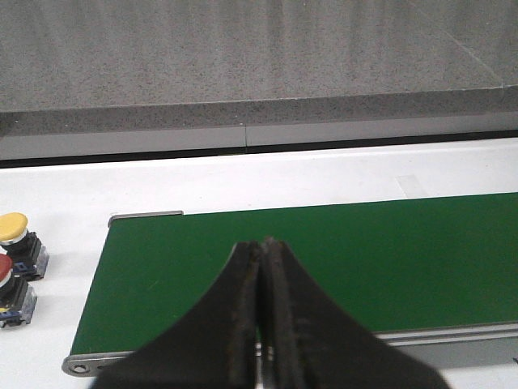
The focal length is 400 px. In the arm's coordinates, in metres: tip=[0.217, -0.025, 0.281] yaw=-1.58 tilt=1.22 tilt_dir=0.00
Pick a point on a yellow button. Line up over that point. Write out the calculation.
Yellow button: pixel (13, 223)
Going straight down, the gripper lands: below the picture
Offset right in the picture ≈ -0.250 m
Offset up in the picture ≈ 0.221 m
Picture right, in the arm's axes = (cos(yaw), sin(yaw)) = (cos(-1.58), sin(-1.58)) = (-0.009, -1.000)
Picture up, in the arm's axes = (-sin(yaw), cos(yaw)) = (1.000, -0.009)
Move = offset right * picture right + offset up * picture up = -0.250 * (-0.009, -1.000) + 0.221 * (1.000, -0.009) = (0.223, 0.248) m
Goal = tip + move = (0.217, -0.025) + (0.223, 0.248) = (0.440, 0.223) m
Length of the move = sqrt(0.223^2 + 0.248^2) = 0.334 m
Lined up before the move (within 0.02 m)? 0.334 >= 0.02, so no
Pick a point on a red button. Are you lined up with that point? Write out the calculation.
Red button: pixel (6, 262)
Going straight down, the gripper lands: below the picture
Offset right in the picture ≈ -0.234 m
Offset up in the picture ≈ 0.170 m
Picture right, in the arm's axes = (cos(yaw), sin(yaw)) = (cos(-1.58), sin(-1.58)) = (-0.009, -1.000)
Picture up, in the arm's axes = (-sin(yaw), cos(yaw)) = (1.000, -0.009)
Move = offset right * picture right + offset up * picture up = -0.234 * (-0.009, -1.000) + 0.170 * (1.000, -0.009) = (0.172, 0.232) m
Goal = tip + move = (0.217, -0.025) + (0.172, 0.232) = (0.389, 0.207) m
Length of the move = sqrt(0.172^2 + 0.232^2) = 0.289 m
Lined up (within 0.02 m)? 0.289 >= 0.02, so no
